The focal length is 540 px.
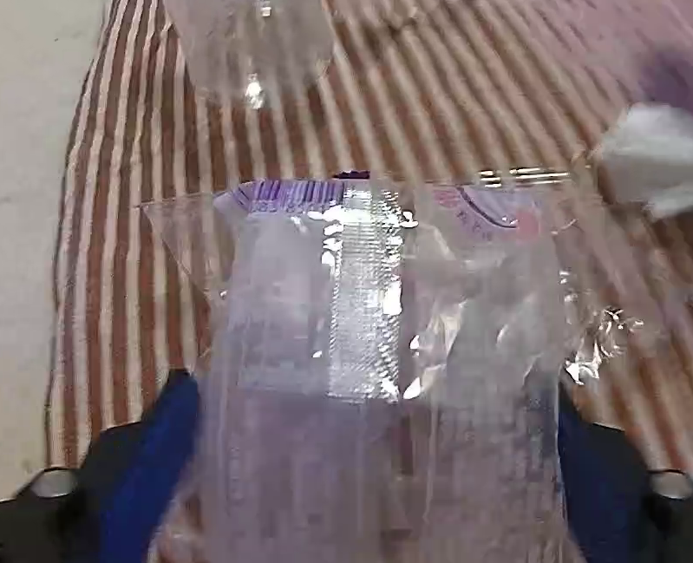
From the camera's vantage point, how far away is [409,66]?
0.616 ft

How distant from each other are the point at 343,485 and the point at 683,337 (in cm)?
10.0

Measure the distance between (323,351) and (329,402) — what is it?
1.0cm

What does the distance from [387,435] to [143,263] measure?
102 mm

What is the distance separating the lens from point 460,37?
192 millimetres

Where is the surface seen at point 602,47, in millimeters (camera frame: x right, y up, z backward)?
(102, 92, -181)

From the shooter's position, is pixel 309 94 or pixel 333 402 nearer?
pixel 333 402

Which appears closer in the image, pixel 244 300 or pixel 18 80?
pixel 244 300

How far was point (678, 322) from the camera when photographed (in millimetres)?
130

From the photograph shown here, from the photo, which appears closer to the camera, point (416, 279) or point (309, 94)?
point (416, 279)

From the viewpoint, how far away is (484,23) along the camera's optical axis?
195mm

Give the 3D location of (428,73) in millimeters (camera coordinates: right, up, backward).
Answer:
(30, 76, -184)

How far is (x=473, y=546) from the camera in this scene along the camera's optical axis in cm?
10.2

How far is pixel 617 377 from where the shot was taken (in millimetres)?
127

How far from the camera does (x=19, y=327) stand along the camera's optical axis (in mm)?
163

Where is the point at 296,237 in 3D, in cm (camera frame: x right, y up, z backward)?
(-1.1, 1.0, -11.9)

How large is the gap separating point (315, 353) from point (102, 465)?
4.7 cm

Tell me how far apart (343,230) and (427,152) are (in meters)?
0.064

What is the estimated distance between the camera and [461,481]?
10.2 centimetres

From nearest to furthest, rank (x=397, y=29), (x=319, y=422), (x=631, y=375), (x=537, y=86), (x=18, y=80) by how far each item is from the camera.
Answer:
1. (x=319, y=422)
2. (x=631, y=375)
3. (x=537, y=86)
4. (x=397, y=29)
5. (x=18, y=80)

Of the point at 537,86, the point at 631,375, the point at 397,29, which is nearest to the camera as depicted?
the point at 631,375

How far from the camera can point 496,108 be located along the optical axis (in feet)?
0.567
